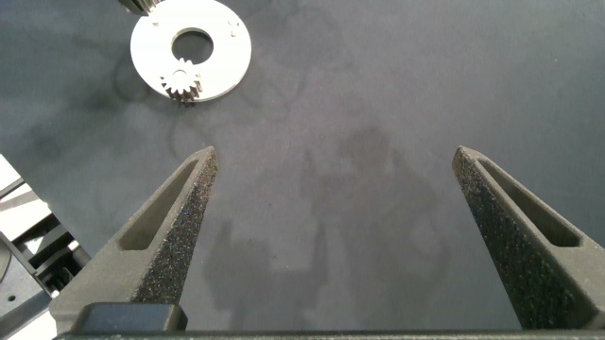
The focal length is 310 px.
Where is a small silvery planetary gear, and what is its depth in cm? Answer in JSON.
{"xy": [181, 83], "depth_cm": 34.4}
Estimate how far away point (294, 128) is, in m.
0.373
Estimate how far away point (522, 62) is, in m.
0.444
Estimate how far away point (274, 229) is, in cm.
34.7
